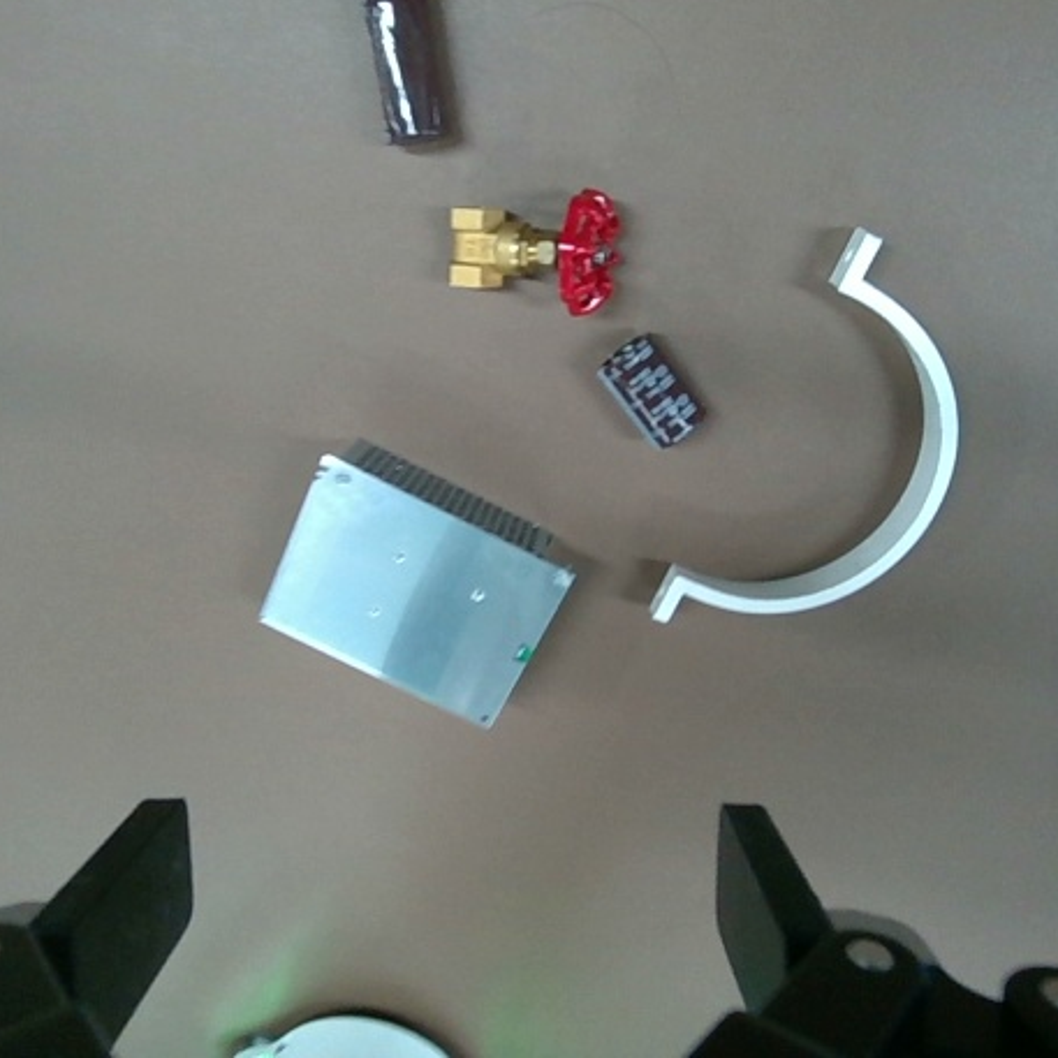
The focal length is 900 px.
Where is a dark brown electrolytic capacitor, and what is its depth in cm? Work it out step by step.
Pixel: (410, 59)
Edges: (376, 67), (435, 55)
Size in the image = √((435 − 376)² + (67 − 55)²) = 60 px
Physical size ≈ 2.5 cm
Depth = focal length × physical size ÷ size in the image = 900 × 2.5 ÷ 60 = 37.5 cm
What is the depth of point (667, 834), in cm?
51.1
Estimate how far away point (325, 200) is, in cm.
41.4
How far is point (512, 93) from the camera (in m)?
0.389
